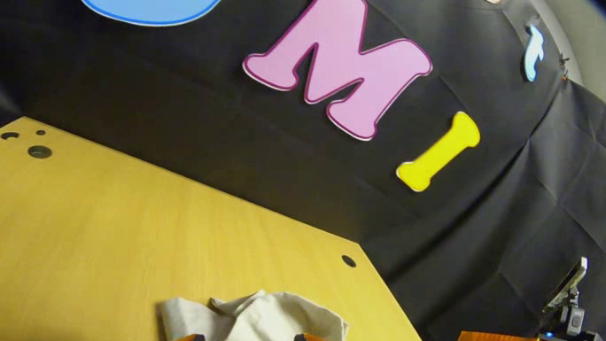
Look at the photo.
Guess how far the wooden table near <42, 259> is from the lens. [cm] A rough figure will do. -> Looks like 23 cm.
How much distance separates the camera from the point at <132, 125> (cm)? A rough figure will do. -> The point at <132, 125> sits about 50 cm away.
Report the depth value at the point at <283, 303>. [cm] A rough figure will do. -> I'd estimate 32 cm.
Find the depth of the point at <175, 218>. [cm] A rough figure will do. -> The camera is 50 cm from the point at <175, 218>.
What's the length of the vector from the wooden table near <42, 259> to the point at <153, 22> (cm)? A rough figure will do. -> Around 45 cm, point to point.
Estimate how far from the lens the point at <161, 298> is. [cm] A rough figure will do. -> Depth: 31 cm.
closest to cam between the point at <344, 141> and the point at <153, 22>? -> It's the point at <153, 22>.
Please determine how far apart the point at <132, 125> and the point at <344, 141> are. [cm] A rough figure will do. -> It's about 46 cm.
